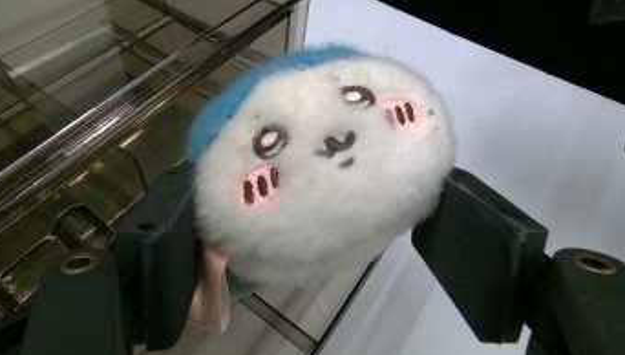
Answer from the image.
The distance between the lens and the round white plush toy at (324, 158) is 8.4 centimetres.
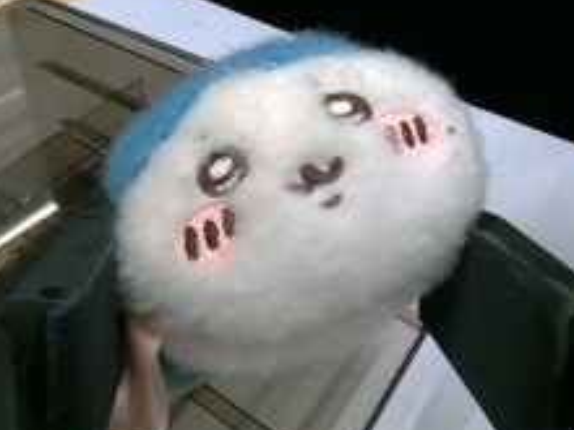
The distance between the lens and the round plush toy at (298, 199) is 8.3 centimetres.
